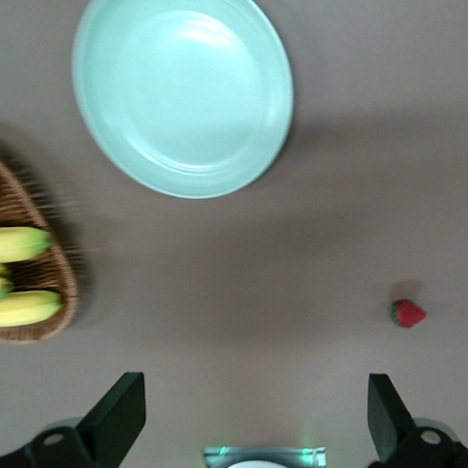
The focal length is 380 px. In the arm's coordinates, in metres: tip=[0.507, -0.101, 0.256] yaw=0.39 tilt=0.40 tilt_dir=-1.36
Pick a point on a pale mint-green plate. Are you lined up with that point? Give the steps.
Pale mint-green plate: at (183, 93)
Spot straight below the gripper: (289, 181)
Offset right in the picture ≈ -0.099 m
Offset up in the picture ≈ 0.090 m
Picture right, in the arm's axes = (cos(yaw), sin(yaw)) = (cos(0.39), sin(0.39)) = (0.925, 0.380)
Picture up, in the arm's axes = (-sin(yaw), cos(yaw)) = (-0.380, 0.925)
Move = offset right × picture right + offset up × picture up = -0.099 × (0.925, 0.380) + 0.090 × (-0.380, 0.925) = (-0.126, 0.046) m
Goal = tip + move = (0.507, -0.101) + (-0.126, 0.046) = (0.381, -0.055) m
Length of the move = √((-0.126)² + 0.046²) = 0.134 m
Lined up (within 0.02 m)? 0.134 ≥ 0.02, so no
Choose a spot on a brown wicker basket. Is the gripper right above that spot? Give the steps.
Brown wicker basket: at (49, 269)
Spot straight below the gripper: (289, 181)
Offset right in the picture ≈ -0.290 m
Offset up in the picture ≈ -0.108 m
Picture right, in the arm's axes = (cos(yaw), sin(yaw)) = (cos(0.39), sin(0.39)) = (0.925, 0.380)
Picture up, in the arm's axes = (-sin(yaw), cos(yaw)) = (-0.380, 0.925)
Move = offset right × picture right + offset up × picture up = -0.290 × (0.925, 0.380) + (-0.108) × (-0.380, 0.925) = (-0.227, -0.210) m
Goal = tip + move = (0.507, -0.101) + (-0.227, -0.210) = (0.280, -0.311) m
Length of the move = √((-0.227)² + (-0.210)²) = 0.309 m
Lined up (within 0.02 m)? 0.309 ≥ 0.02, so no
